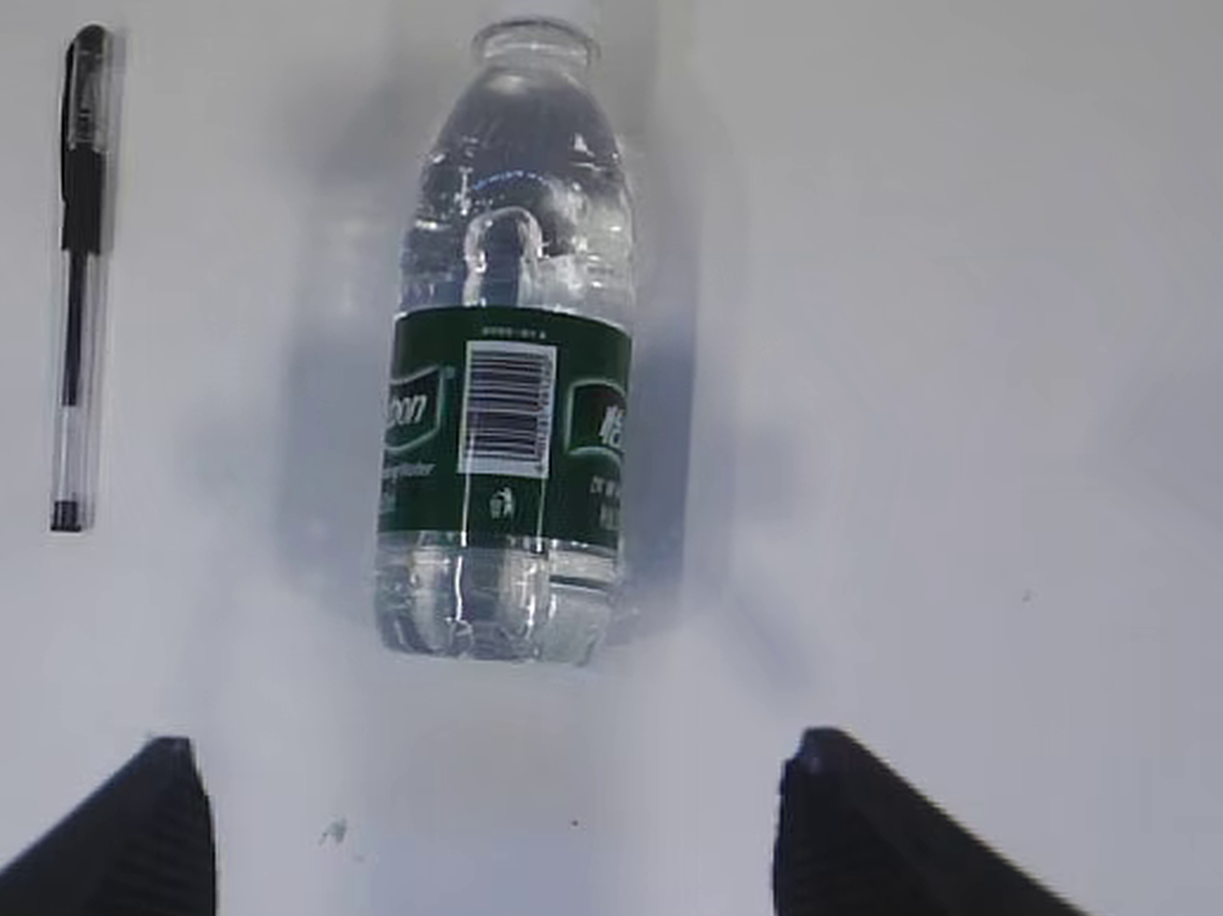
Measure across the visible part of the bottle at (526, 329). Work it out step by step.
Physical size ≈ 5.6 cm
Opposite edges: (399, 324), (628, 334)
Size in the image = √((628 − 399)² + (334 − 324)²) = 229 px
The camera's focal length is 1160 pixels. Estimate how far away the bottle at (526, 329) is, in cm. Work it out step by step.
Depth = focal length × physical size ÷ size in the image = 1160 × 5.6 ÷ 229 = 28.4 cm
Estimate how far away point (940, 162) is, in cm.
31.5
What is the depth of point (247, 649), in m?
0.330
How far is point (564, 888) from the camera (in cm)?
31.1
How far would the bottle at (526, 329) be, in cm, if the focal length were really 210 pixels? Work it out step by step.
Depth = focal length × physical size ÷ size in the image = 210 × 5.6 ÷ 229 = 5.1 cm
